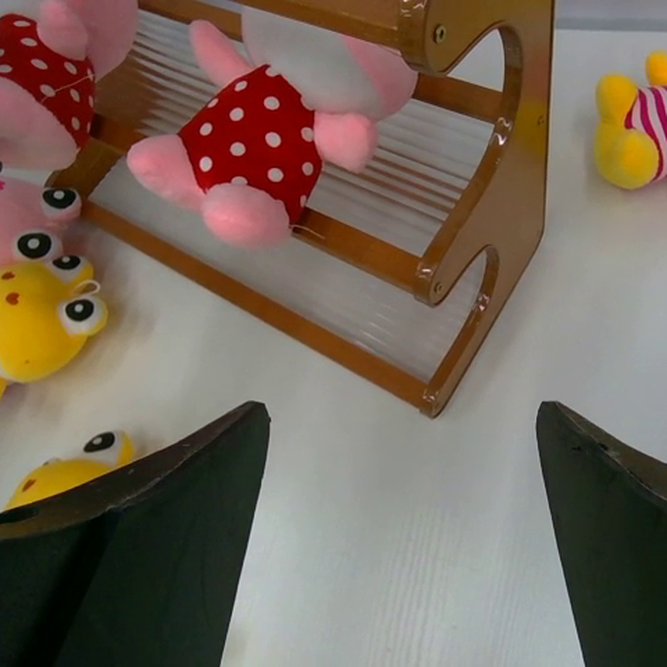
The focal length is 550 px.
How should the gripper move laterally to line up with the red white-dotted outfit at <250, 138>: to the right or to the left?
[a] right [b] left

b

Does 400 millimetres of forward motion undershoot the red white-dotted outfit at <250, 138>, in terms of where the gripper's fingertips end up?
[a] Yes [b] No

b

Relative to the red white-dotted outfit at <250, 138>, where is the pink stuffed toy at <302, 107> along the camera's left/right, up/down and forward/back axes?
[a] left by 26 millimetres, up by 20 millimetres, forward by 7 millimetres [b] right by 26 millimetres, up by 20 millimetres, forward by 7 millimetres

b

